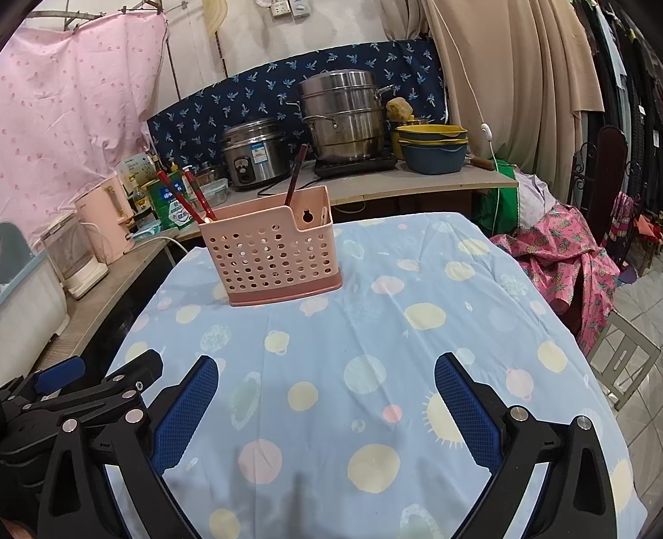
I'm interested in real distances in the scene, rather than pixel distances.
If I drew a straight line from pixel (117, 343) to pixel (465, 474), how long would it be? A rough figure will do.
Roughly 80 cm in a straight line.
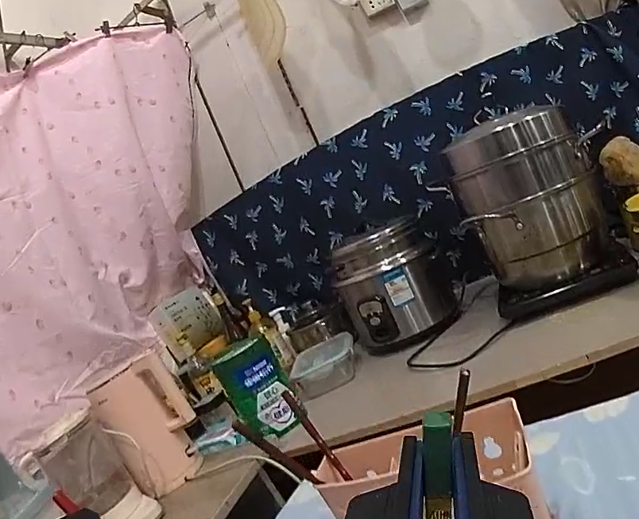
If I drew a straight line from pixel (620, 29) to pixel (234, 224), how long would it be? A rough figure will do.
Roughly 118 cm in a straight line.
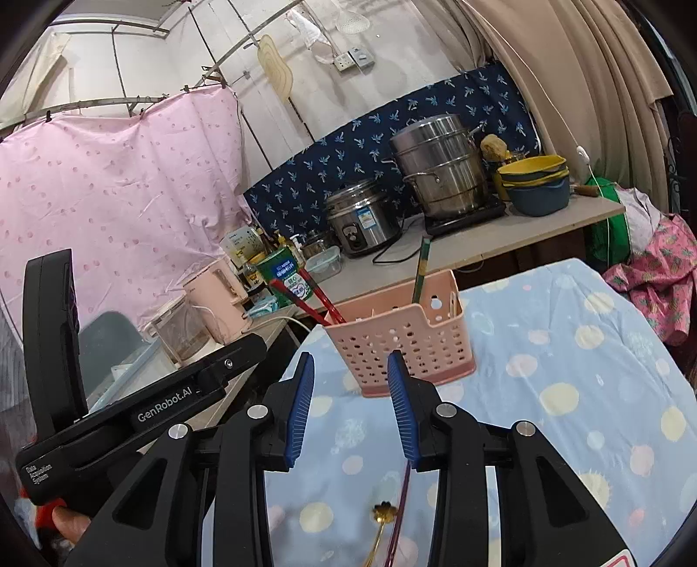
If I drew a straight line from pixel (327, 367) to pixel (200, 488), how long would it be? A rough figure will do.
Roughly 48 cm in a straight line.
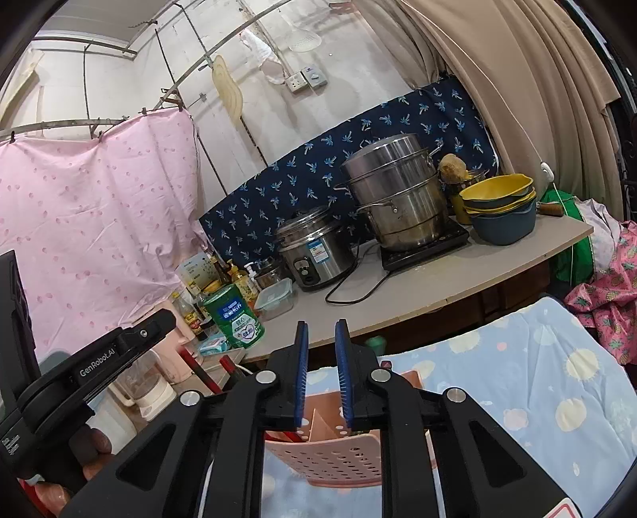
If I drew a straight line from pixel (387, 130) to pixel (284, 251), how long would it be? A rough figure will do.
Roughly 64 cm in a straight line.
